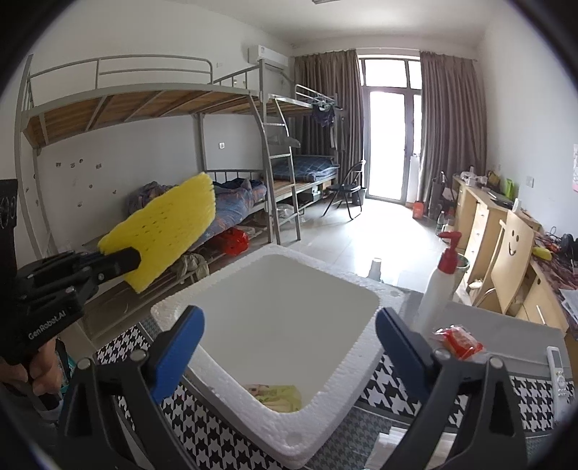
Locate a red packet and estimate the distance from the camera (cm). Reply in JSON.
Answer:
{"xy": [461, 342], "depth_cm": 25.6}

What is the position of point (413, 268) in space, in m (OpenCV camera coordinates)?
(1.143, 0.199, 1.803)

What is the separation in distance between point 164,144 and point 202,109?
22.14 inches

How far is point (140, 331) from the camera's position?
1.100 feet

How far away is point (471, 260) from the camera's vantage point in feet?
4.509

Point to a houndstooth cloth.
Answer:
(202,430)

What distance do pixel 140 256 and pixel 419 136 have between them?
391.3 cm

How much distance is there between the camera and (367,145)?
10.847 ft

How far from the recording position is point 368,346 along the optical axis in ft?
0.459

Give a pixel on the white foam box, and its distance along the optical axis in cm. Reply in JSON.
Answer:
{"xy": [347, 358], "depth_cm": 13.3}

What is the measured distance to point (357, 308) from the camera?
8.21 inches

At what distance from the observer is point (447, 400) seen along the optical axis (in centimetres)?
4.2

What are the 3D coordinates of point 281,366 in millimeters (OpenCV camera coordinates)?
(-10, 155, 256)

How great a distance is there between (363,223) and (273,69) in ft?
9.709

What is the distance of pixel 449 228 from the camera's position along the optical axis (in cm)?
214.1

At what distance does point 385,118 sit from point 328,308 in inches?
151.96

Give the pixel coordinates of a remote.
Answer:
(560,372)

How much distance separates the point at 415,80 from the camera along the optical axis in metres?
2.397

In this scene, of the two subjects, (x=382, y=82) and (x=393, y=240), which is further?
(x=382, y=82)

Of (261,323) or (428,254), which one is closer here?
(261,323)

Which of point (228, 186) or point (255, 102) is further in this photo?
point (228, 186)
